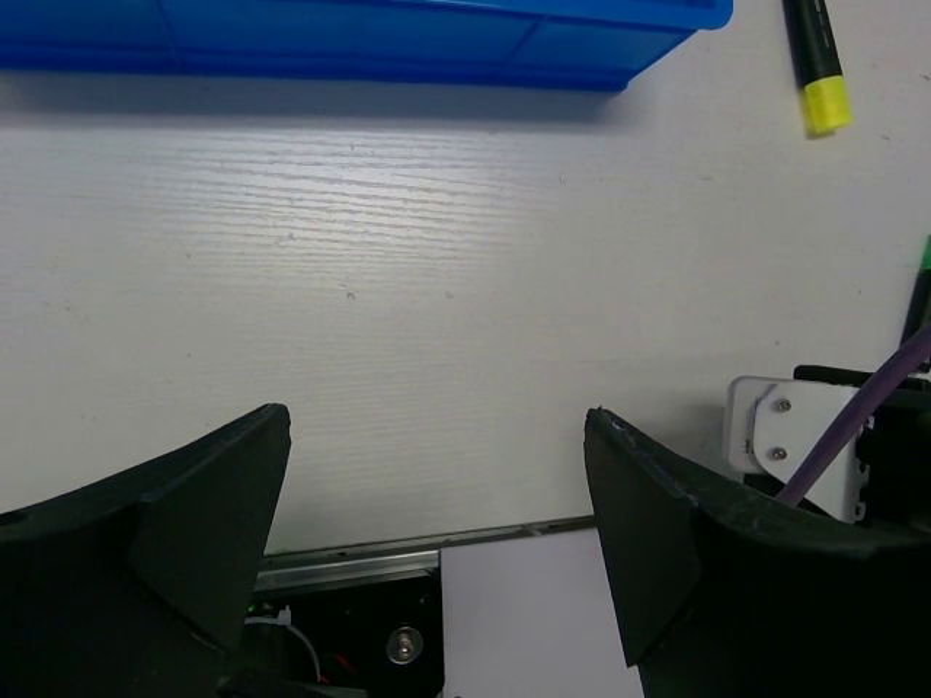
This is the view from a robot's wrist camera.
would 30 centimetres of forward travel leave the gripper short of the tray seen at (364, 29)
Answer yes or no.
No
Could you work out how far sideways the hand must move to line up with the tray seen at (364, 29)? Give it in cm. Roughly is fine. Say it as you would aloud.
Left by four centimetres
